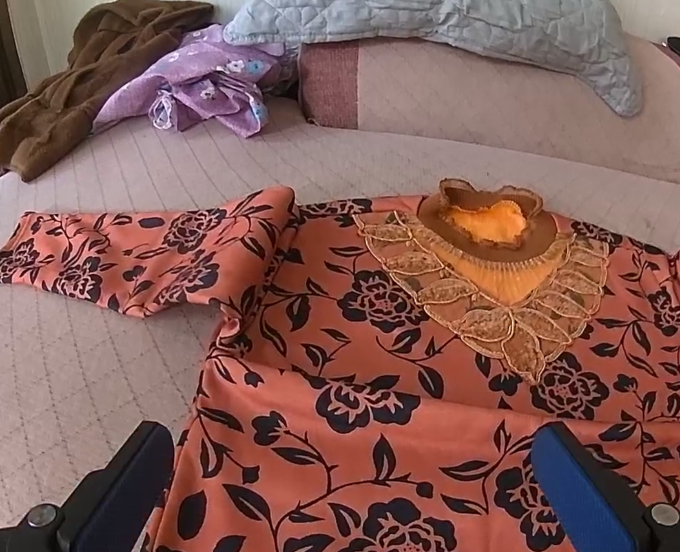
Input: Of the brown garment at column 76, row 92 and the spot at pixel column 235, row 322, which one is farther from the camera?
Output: the brown garment at column 76, row 92
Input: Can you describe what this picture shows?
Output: A gripper's two blue-and-black fingers are in front of a patterned garment with a lacy neckline, spread out on a pale quilted surface with other fabrics bunched up behind it.
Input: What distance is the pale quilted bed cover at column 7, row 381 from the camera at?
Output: 27.1 centimetres
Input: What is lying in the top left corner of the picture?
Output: A crumpled brown piece of fabric
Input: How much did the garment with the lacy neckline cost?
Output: I can't tell its price from a photo.
